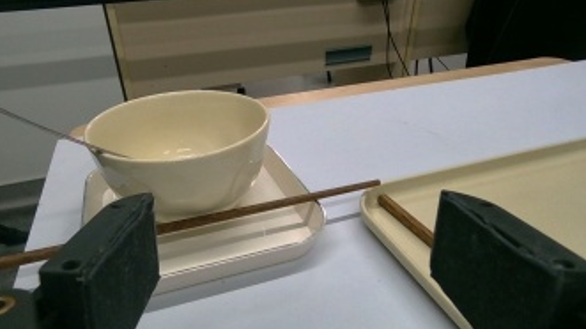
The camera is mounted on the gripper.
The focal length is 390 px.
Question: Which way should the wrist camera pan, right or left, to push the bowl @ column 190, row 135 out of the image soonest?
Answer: right

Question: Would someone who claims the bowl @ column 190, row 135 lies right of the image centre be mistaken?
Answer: yes

